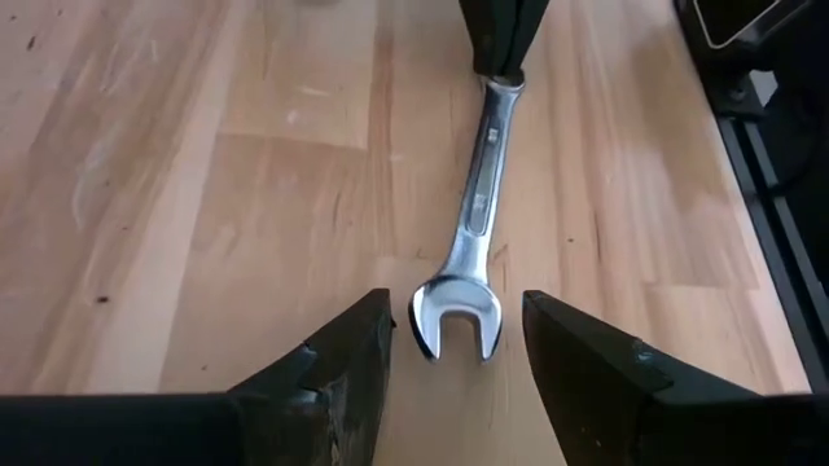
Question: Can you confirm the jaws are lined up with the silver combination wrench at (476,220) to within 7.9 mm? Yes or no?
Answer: no

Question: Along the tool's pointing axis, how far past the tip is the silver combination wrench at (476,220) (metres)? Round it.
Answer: 0.02

